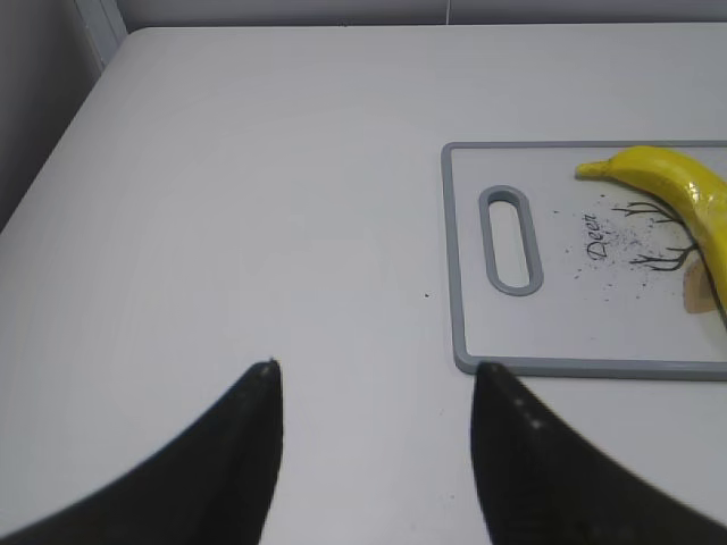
* **end effector tip to the cutting board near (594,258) distance:** 341 mm
* **gripper tip distance to the banana:** 398 mm
